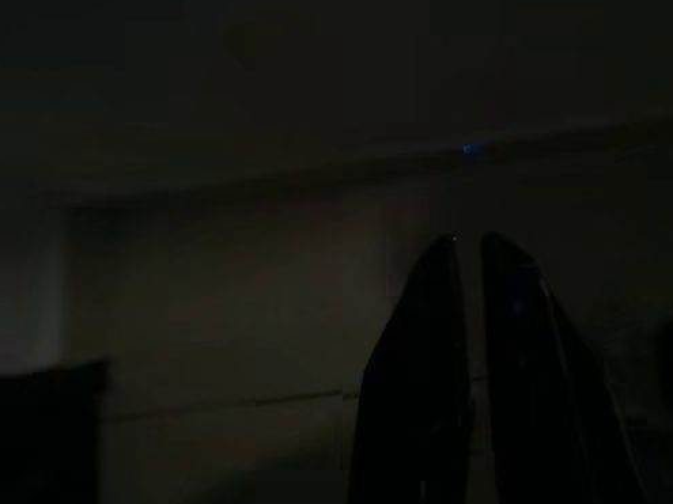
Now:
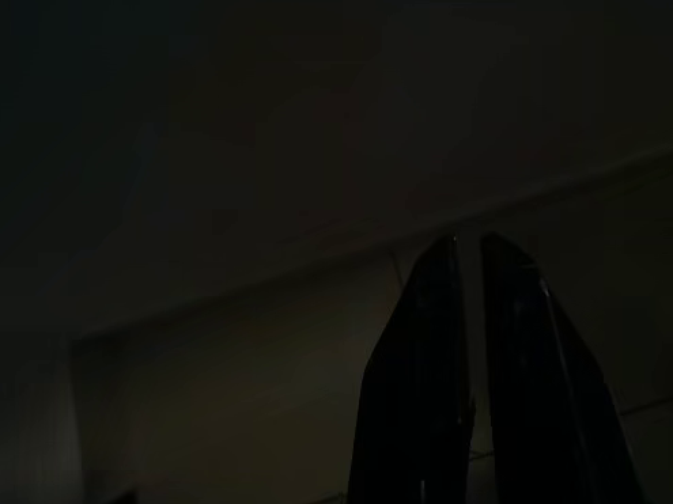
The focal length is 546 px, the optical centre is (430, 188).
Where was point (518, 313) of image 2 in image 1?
on the gripper
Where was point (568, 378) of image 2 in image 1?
on the gripper
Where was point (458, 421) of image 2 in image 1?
on the gripper
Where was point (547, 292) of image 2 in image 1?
on the gripper
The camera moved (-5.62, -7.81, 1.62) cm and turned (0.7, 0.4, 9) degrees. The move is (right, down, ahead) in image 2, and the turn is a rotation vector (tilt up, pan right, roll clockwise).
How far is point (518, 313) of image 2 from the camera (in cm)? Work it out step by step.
Same point in image 1: it moves with the camera, so can't triangulate
Estimated depth ≈ 7.9 cm
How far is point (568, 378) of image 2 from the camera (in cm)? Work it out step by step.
Same point in image 1: it moves with the camera, so can't triangulate
Estimated depth ≈ 7.0 cm
